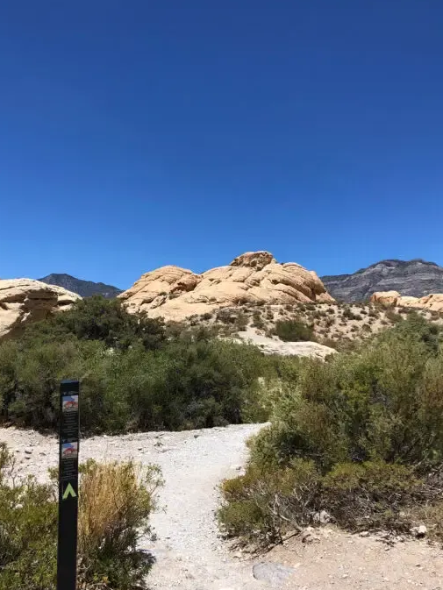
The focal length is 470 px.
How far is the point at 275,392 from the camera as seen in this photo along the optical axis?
24.8 ft

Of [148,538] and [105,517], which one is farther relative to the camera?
[148,538]

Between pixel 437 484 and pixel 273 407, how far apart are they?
2.63 meters

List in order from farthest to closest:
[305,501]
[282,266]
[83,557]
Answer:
1. [282,266]
2. [305,501]
3. [83,557]

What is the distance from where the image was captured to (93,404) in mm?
11037

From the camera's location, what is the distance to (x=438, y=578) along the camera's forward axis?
12.8ft

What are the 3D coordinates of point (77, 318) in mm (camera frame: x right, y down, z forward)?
(-5158, 858, 16921)

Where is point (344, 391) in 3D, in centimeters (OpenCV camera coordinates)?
(156, 123, 601)

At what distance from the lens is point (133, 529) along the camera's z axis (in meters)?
4.53

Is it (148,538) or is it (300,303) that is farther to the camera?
(300,303)

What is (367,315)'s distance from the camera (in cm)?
3754

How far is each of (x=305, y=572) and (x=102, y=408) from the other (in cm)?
766

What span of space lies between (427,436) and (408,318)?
30.3 meters

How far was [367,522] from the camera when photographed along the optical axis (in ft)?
16.0

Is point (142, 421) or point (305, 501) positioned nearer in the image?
point (305, 501)

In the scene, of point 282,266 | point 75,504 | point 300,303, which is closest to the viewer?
point 75,504

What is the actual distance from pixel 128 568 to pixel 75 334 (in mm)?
13011

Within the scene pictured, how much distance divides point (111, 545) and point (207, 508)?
8.85ft

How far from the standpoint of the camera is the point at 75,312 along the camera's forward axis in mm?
17500

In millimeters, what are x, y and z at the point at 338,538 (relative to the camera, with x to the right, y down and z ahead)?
(1194, 2498, 4819)

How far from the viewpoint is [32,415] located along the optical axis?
35.5ft

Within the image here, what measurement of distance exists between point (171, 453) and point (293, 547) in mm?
5085

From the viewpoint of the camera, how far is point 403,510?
16.1ft
